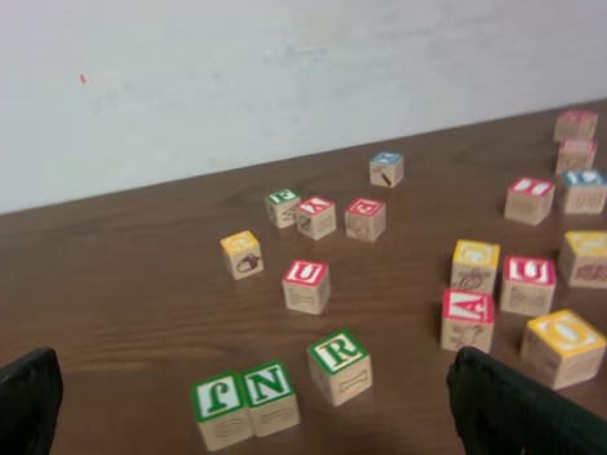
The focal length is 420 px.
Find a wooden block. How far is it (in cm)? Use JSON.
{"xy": [592, 251], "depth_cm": 30.1}
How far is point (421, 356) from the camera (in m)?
0.29
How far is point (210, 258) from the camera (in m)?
0.44
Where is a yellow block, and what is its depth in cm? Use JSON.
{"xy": [475, 253], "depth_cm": 32.2}
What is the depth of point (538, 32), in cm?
55.2
